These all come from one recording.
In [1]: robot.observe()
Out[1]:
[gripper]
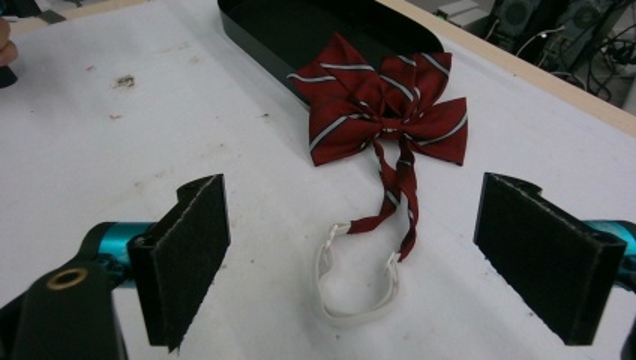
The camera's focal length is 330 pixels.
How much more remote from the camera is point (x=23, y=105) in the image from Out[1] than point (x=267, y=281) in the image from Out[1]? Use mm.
106 millimetres behind.
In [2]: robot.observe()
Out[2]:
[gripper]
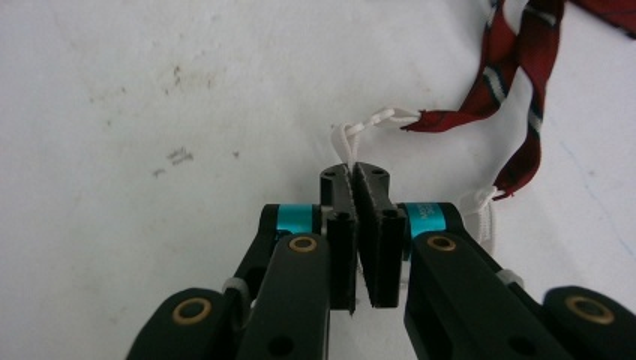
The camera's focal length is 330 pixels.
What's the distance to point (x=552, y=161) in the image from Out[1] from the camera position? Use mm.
263 millimetres from the camera.
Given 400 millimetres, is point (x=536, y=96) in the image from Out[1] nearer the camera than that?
Yes
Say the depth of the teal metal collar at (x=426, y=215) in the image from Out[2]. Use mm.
Approximately 80 millimetres.
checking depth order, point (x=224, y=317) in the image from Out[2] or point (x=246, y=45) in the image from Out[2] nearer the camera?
point (x=224, y=317) in the image from Out[2]
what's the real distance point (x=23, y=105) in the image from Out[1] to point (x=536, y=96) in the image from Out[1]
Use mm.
Close to 492 millimetres.
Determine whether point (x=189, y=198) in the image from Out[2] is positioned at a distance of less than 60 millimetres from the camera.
No
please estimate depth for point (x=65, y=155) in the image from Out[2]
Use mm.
I'd say 121 millimetres.
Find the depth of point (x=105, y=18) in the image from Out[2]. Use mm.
Around 131 millimetres.
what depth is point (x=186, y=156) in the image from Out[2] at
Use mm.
Approximately 123 millimetres.
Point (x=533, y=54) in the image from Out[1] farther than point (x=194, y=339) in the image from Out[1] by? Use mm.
Just about 1271 millimetres.
